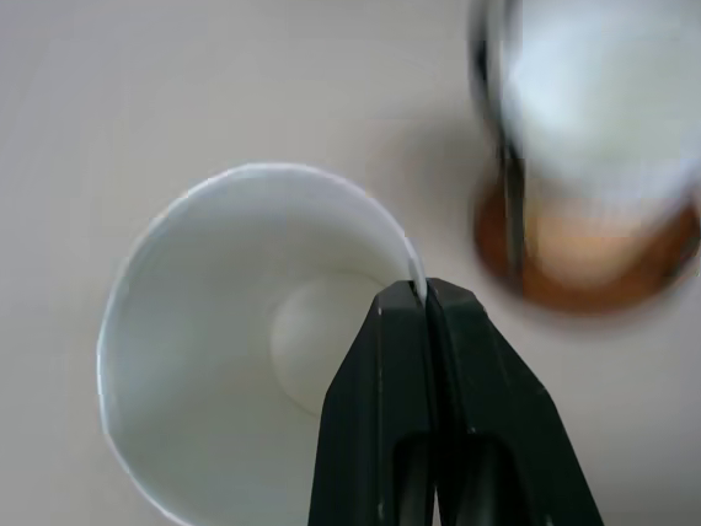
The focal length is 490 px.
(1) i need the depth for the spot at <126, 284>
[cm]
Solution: 10.2 cm
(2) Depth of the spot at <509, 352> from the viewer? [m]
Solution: 0.068 m
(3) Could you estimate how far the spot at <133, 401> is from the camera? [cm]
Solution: 10.1 cm
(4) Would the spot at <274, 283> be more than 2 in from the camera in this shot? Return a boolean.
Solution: true
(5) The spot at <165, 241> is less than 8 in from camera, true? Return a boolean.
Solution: true
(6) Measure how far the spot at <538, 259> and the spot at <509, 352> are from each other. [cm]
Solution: 17.4 cm
